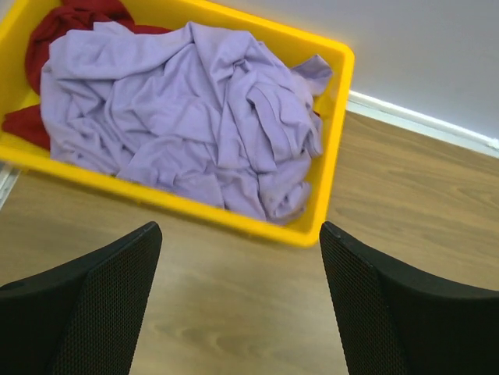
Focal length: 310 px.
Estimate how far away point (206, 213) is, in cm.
28.1
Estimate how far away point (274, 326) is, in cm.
31.9
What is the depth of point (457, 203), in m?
0.39
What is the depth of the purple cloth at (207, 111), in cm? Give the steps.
True span ≈ 30.3 cm
Endpoints: (45, 64), (321, 145)
Span in pixels = √((321 − 45)² + (145 − 64)²) = 288 px
Depth = focal length × true span ÷ span in pixels = 310 × 30.3 ÷ 288 = 32.6 cm
